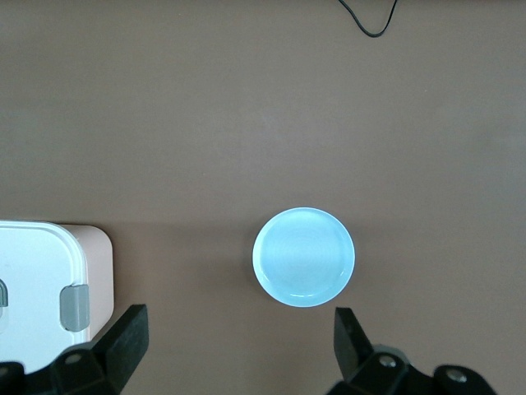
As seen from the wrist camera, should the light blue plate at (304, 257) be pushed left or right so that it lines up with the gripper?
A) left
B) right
A
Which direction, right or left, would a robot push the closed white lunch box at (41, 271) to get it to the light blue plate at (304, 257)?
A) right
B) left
A
